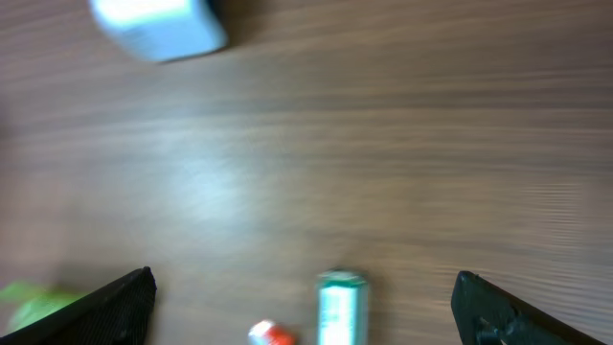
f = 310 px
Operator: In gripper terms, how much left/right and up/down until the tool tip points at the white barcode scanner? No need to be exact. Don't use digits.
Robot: Left one hundred fifteen millimetres, up seventy-two millimetres.
